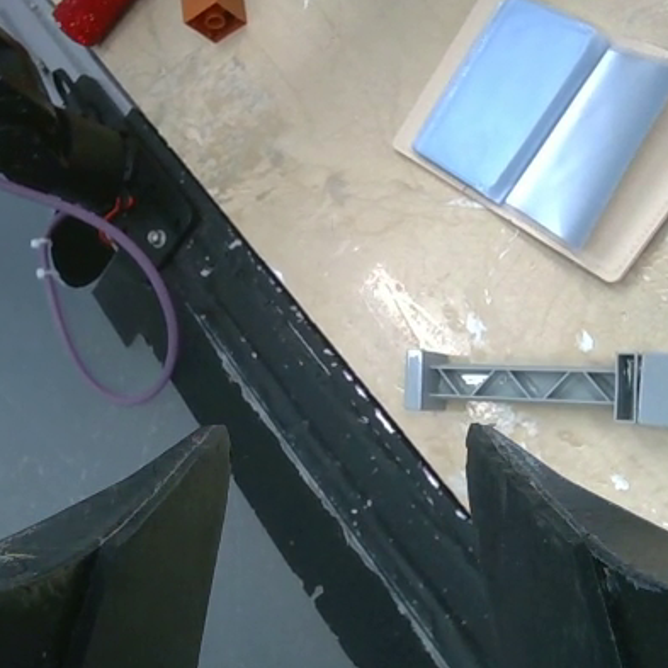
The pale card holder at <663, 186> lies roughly 24.0 cm from the fingertips.
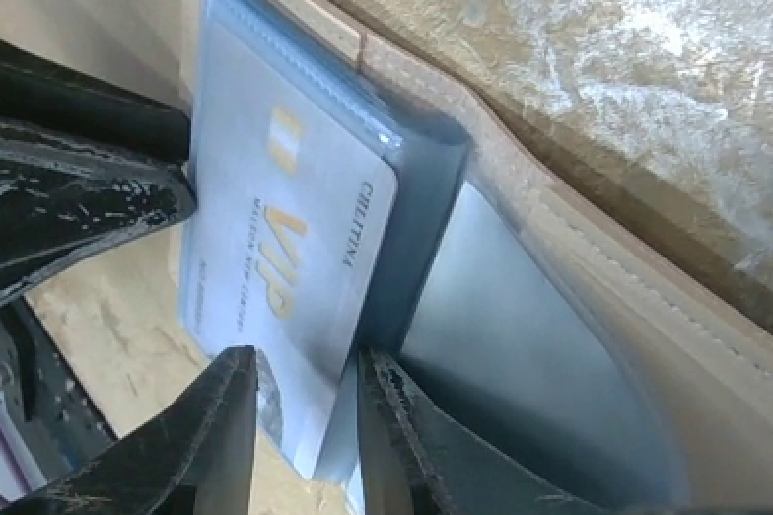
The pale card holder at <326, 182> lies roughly 3.8 cm from the fingertips.
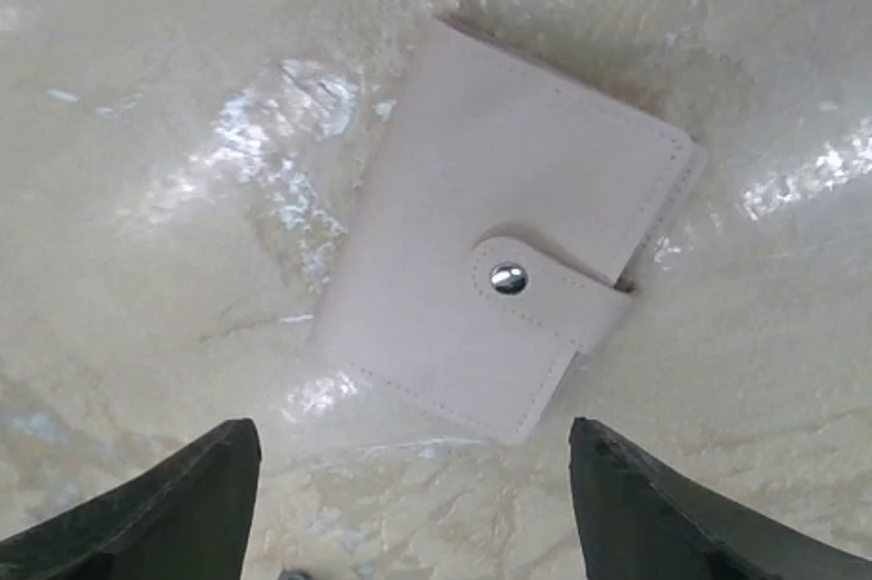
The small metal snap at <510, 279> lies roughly 6.9 cm from the fingertips.
